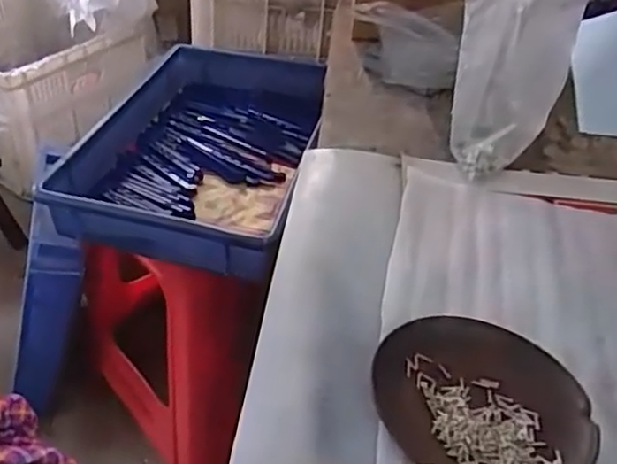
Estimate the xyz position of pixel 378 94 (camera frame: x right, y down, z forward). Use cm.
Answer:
(7.2, -15.2, 70.9)

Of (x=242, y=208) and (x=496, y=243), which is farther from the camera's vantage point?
(x=242, y=208)

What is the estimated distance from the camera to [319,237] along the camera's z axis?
0.513 meters

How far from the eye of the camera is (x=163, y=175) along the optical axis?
0.810 m

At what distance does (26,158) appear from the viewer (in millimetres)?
1368

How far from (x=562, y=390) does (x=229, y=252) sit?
1.096 feet

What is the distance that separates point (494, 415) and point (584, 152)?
33.2 centimetres

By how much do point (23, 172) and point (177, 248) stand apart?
907mm

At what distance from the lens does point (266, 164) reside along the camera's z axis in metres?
0.844

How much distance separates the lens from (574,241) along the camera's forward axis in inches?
21.11

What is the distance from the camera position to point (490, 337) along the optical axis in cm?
43.7

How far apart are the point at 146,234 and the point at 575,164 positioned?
0.418 metres

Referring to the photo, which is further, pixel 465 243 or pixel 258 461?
pixel 465 243

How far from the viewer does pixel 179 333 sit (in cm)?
80.6

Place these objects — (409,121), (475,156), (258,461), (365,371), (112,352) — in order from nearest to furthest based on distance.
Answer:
(258,461) → (365,371) → (475,156) → (409,121) → (112,352)

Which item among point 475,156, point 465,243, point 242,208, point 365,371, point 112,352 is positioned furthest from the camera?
point 112,352

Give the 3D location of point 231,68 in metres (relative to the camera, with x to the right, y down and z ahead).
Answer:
(-0.122, -0.253, 0.961)

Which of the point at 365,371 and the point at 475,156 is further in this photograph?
the point at 475,156

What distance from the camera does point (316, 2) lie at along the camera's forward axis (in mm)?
1263

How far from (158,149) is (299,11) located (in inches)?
22.56

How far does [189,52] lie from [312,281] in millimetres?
601

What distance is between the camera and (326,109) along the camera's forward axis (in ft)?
2.279

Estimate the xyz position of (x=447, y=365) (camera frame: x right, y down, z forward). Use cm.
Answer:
(8.0, 7.9, 42.5)
